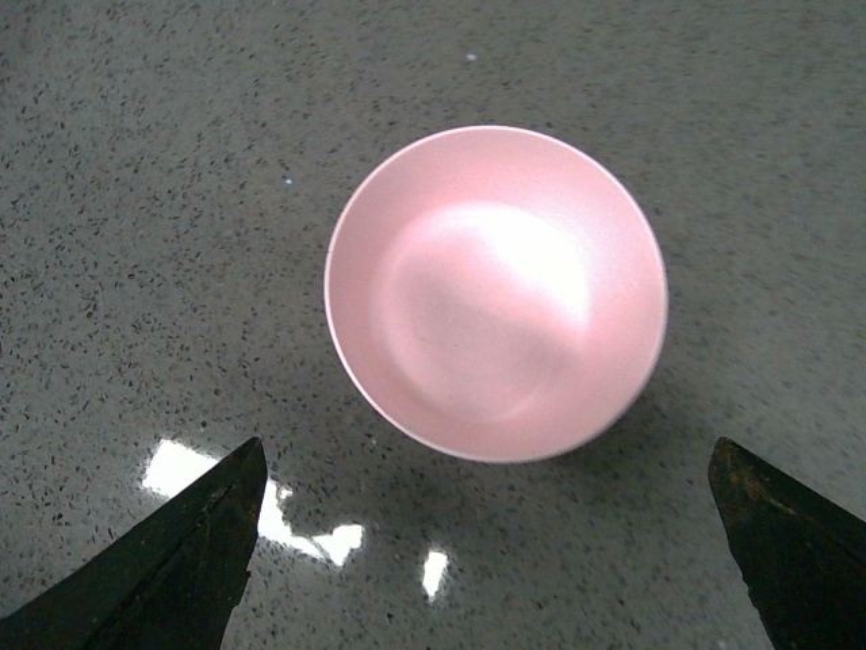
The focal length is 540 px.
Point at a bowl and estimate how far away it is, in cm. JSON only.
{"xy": [497, 287], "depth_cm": 23.2}
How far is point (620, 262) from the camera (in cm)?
20.5
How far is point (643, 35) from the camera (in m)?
0.264
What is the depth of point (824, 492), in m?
0.228
